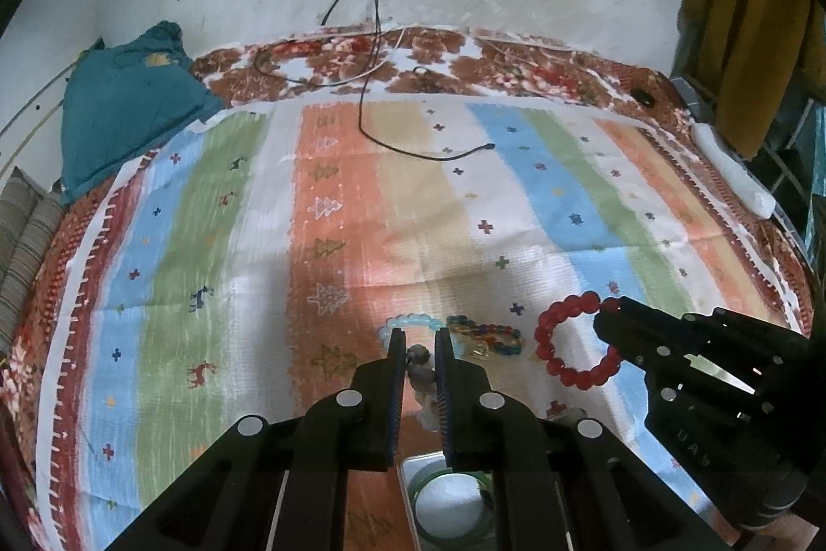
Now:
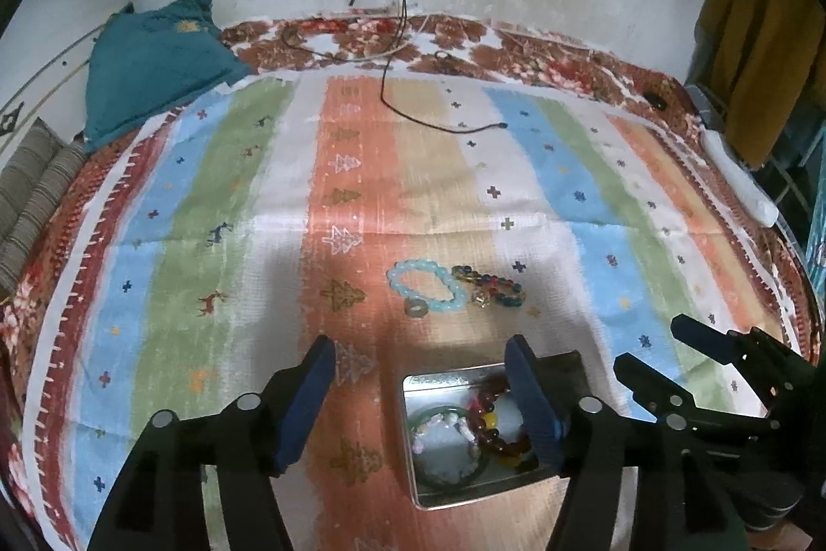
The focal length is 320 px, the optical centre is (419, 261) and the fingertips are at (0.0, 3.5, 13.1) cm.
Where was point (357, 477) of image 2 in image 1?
[367, 543]
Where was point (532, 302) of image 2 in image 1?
[532, 347]
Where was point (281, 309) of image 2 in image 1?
[272, 381]
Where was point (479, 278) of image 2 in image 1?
[476, 329]
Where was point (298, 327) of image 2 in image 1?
[291, 400]
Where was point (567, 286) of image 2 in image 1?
[569, 325]
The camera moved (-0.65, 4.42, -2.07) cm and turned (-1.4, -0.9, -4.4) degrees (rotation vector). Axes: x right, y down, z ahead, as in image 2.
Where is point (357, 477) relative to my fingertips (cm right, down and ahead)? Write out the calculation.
In image 1: (367, 543)
Lens distortion: too large to triangulate
Depth ≈ 19.5 cm
Right of the camera ≈ -4.6 cm
Down from the camera ≈ 16.0 cm
Offset = (right, down, depth) − fingertips = (-4.6, 16.0, 19.5) − (0.0, 3.5, 13.1) = (-4.6, 12.5, 6.4) cm
Is that point where the fingertips would close? no
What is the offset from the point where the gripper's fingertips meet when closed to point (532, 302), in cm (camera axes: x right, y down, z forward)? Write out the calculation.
In image 1: (532, 347)
Lens distortion: too large to triangulate
Depth ≈ 31.5 cm
Right of the camera ≈ 11.7 cm
Down from the camera ≈ 4.2 cm
Offset = (right, down, depth) − fingertips = (11.7, 4.2, 31.5) − (0.0, 3.5, 13.1) = (11.7, 0.7, 18.4) cm
Is that point where the fingertips would close? no
